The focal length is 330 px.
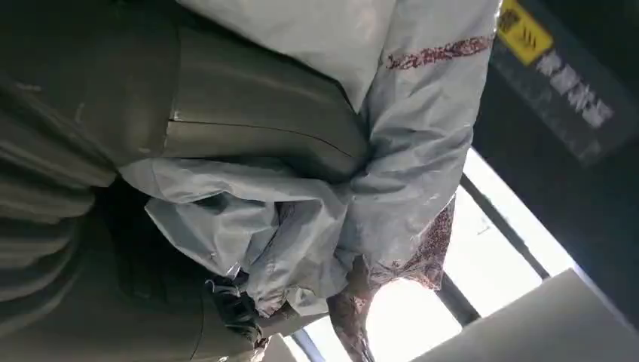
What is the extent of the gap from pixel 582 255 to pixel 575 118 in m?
0.10

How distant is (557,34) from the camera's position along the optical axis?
0.23 metres

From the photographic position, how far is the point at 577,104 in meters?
0.23

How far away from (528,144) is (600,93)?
0.182 feet

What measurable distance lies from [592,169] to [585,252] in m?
0.06

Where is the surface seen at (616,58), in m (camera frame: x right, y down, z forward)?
(0.206, -0.087, 0.225)

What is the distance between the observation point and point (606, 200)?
23.6 cm

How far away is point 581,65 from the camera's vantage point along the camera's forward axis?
0.23m

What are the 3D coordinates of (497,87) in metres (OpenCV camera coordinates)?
(0.138, -0.075, 0.252)

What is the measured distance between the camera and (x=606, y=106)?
0.23 m

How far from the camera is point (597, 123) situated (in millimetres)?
233

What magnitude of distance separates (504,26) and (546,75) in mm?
49

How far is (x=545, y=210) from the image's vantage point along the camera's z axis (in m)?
0.25

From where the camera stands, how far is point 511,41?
0.25 meters

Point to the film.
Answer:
[316, 225]
